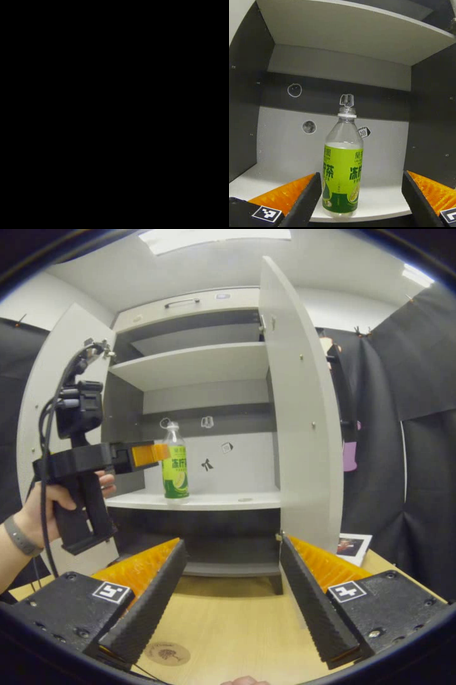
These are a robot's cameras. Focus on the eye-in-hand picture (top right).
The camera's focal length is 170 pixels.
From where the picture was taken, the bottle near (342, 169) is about 21.4 centimetres away.
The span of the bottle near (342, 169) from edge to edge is 5.5 centimetres.
